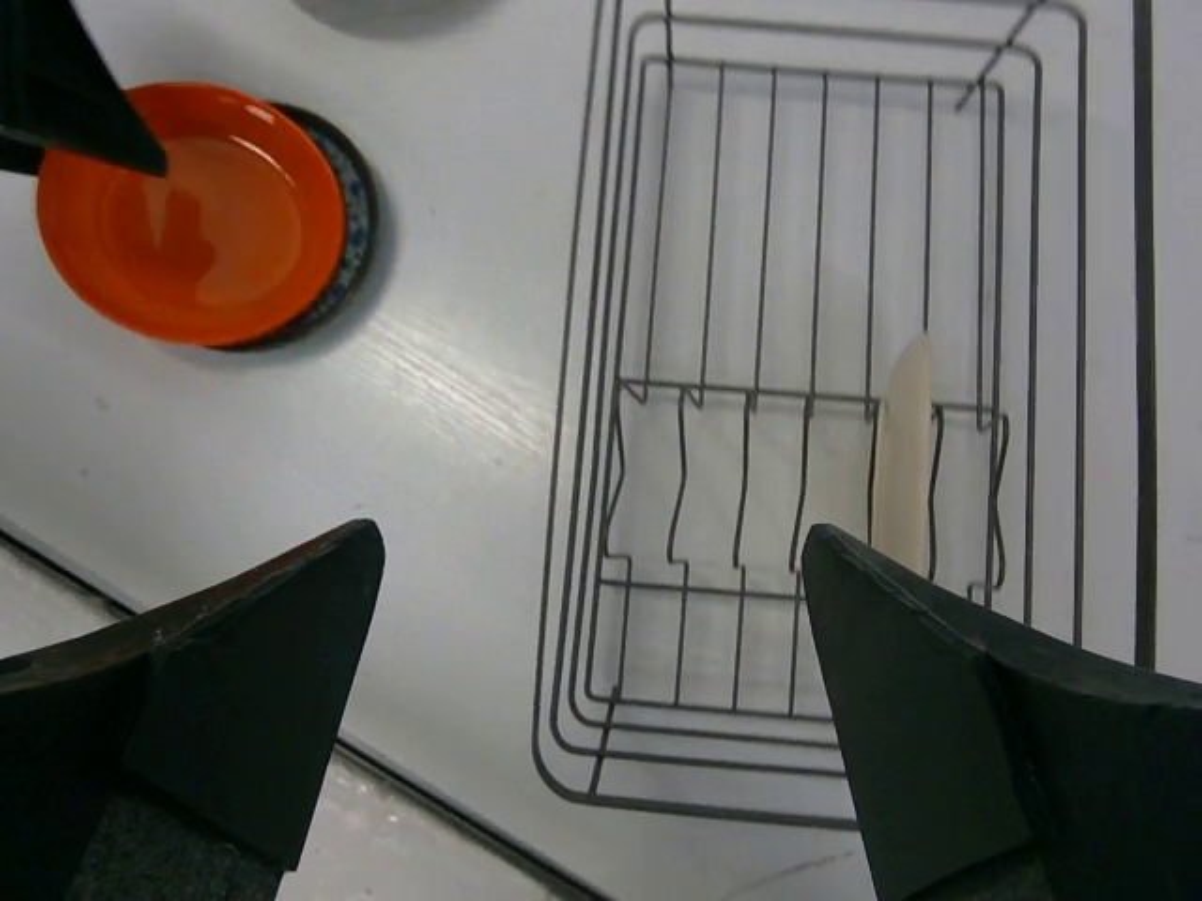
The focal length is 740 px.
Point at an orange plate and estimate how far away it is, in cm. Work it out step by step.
Position in the image: (211, 254)
Edge pixels: (83, 298), (306, 136)
Size in the image = √((306 - 83)² + (298 - 136)²) = 276 px
True size ≈ 14.9 cm
Depth = focal length · true size / size in the image = 740 · 14.9 / 276 = 39.9 cm
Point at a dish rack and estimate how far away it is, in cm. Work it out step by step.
Position in the image: (823, 179)
Edge pixels: (560, 414), (1133, 414)
Size in the image = 1133 - 560 = 573 px
True size ≈ 32.5 cm
Depth = focal length · true size / size in the image = 740 · 32.5 / 573 = 42.0 cm
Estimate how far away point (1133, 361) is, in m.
0.418
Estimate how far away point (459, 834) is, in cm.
38.9
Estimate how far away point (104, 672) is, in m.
0.073
